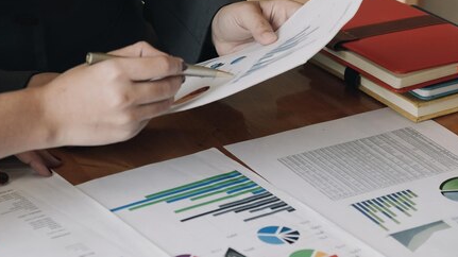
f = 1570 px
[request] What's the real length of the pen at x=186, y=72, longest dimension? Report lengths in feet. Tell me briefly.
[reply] About 0.4 feet.
